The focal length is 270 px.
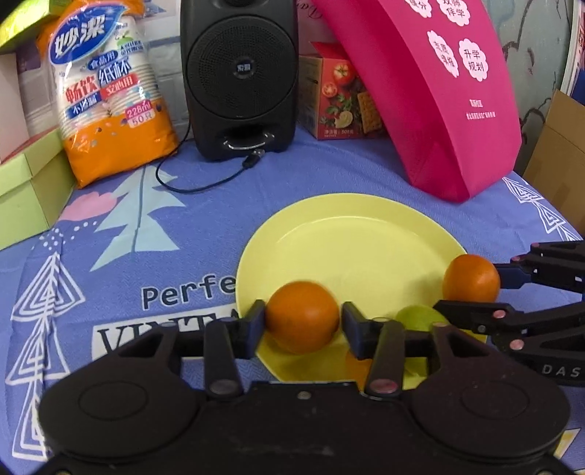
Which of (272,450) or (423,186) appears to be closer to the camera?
(272,450)

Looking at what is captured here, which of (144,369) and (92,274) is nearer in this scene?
(144,369)

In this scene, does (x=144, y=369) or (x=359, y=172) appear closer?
(x=144, y=369)

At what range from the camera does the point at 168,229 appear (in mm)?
220

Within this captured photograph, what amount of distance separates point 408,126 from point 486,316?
0.706 feet

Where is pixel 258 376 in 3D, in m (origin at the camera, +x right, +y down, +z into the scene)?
(-0.026, 0.079, 0.144)

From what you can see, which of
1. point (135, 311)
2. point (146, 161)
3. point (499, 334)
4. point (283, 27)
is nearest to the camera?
point (499, 334)

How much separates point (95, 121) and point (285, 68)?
225mm

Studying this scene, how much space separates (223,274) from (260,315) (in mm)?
75

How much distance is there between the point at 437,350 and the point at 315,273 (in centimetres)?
13.1

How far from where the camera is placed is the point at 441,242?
0.715 ft

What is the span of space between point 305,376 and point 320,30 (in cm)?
43.5

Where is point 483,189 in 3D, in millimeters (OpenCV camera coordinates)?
(235, -68, 294)

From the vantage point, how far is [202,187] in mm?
263

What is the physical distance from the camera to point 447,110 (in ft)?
0.76

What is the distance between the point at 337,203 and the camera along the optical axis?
0.785 ft

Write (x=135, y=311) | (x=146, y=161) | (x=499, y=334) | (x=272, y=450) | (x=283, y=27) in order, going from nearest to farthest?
(x=272, y=450) → (x=499, y=334) → (x=135, y=311) → (x=283, y=27) → (x=146, y=161)

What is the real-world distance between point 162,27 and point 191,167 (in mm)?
220

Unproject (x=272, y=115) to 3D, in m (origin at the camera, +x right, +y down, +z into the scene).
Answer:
(-0.035, -0.143, 0.285)

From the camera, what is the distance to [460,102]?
260mm

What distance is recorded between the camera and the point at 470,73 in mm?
287

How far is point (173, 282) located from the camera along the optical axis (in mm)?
184

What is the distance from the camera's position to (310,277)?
0.20 metres
